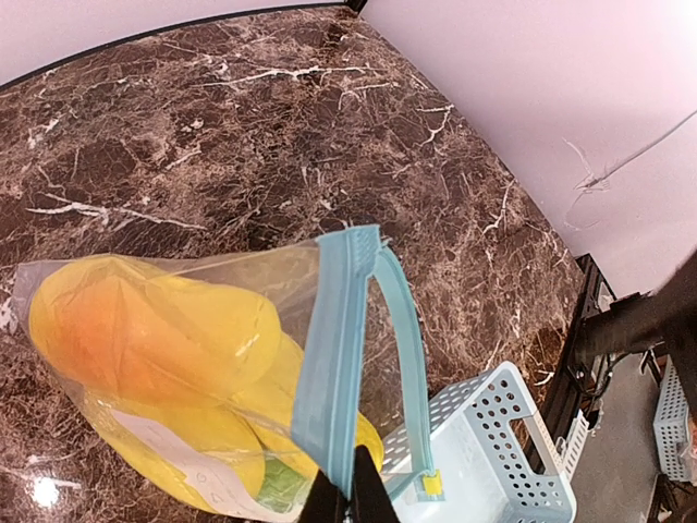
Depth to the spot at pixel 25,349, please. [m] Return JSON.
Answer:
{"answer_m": 0.209}
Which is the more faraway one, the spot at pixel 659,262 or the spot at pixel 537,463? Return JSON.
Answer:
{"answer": "spot at pixel 659,262"}
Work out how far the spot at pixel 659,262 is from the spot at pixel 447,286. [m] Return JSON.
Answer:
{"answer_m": 0.523}
